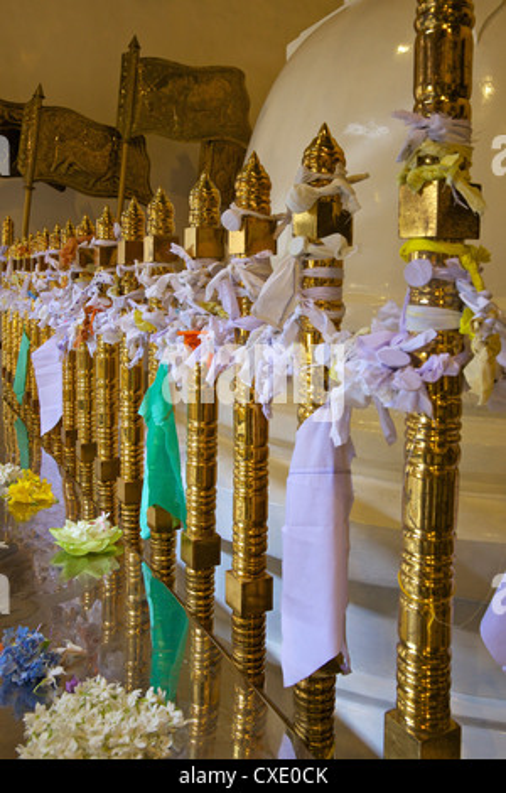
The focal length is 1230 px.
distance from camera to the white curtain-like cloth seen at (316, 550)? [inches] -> 49.7in
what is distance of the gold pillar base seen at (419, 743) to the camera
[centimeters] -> 116.2cm
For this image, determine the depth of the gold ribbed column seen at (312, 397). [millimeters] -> 1299mm
